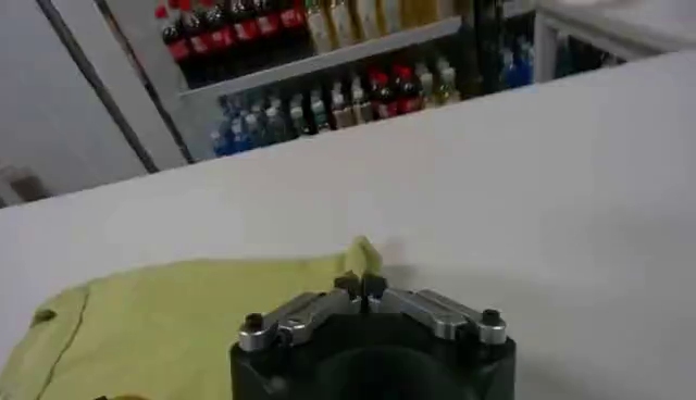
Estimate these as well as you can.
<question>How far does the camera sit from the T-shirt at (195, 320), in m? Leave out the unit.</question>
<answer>0.261</answer>
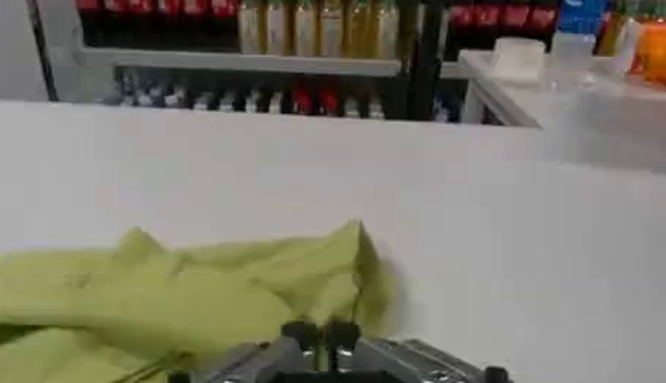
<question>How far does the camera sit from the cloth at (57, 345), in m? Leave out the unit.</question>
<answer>0.233</answer>
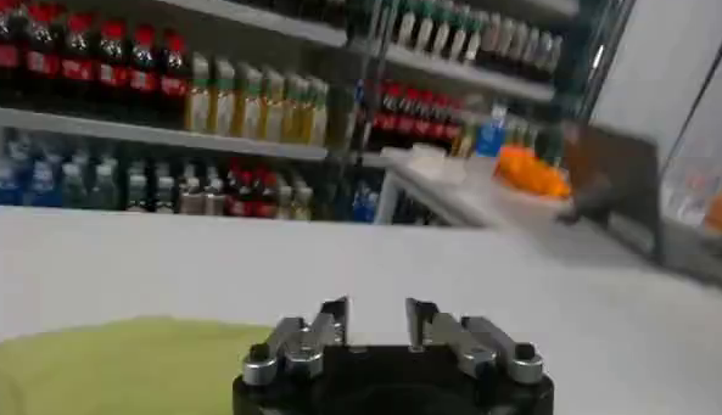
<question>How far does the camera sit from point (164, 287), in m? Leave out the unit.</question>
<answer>0.354</answer>
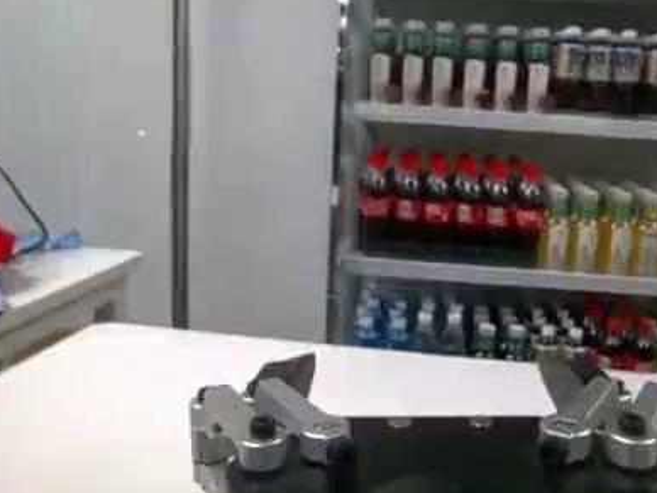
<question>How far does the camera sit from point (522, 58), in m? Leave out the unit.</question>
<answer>1.250</answer>
